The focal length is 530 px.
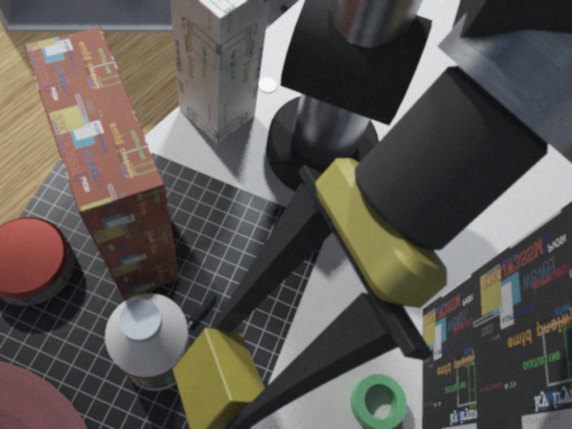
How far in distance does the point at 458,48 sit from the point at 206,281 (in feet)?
1.33

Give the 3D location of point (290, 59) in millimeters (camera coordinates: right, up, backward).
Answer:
(4, 134, -459)

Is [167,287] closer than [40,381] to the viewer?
No

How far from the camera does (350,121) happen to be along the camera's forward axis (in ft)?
1.72

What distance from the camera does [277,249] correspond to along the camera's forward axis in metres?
0.30

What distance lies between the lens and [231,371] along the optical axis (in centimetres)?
30.3

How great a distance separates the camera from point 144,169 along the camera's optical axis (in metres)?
0.37

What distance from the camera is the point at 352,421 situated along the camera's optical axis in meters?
0.52

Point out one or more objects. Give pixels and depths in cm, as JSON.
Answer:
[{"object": "bottle", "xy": [147, 340], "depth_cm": 39.0}, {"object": "can", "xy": [26, 261], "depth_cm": 50.8}, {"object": "plug", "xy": [202, 309], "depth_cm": 53.8}]

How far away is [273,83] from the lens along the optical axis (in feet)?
2.23

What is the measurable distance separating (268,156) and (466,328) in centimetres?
28.8

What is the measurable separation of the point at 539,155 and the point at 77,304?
1.499ft

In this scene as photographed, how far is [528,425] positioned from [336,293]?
25.2 cm

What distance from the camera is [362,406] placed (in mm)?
509

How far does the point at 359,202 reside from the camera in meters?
0.25

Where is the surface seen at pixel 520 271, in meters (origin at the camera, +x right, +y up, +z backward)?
(0.169, -0.041, -0.391)

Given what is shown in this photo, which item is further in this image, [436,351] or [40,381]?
[436,351]

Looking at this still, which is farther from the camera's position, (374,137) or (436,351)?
(374,137)
